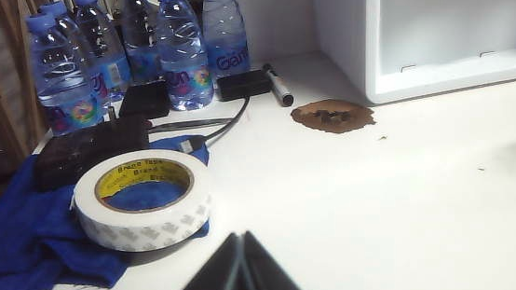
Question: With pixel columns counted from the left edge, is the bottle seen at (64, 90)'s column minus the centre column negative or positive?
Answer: negative

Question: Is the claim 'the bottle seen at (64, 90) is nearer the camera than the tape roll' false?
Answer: yes

